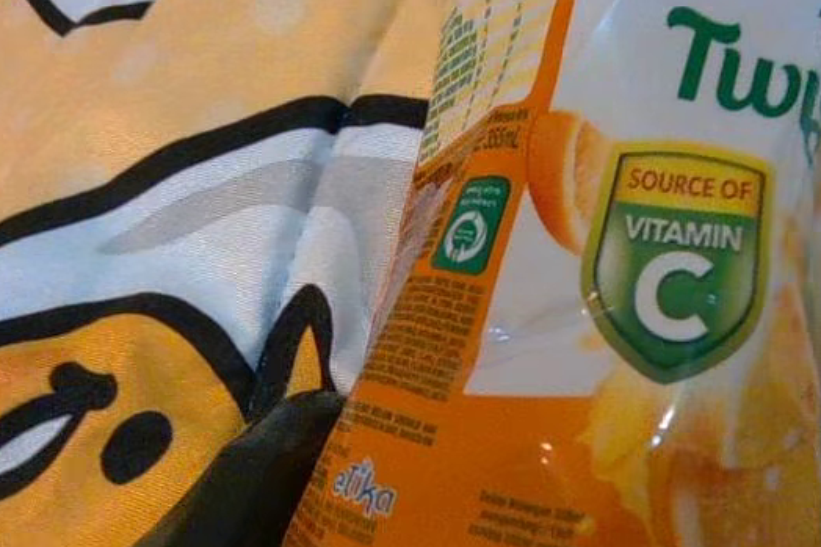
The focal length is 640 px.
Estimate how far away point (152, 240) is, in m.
0.12
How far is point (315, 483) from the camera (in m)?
0.07
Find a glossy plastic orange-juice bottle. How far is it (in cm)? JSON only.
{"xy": [589, 389], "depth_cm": 5.8}
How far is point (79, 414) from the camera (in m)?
0.10
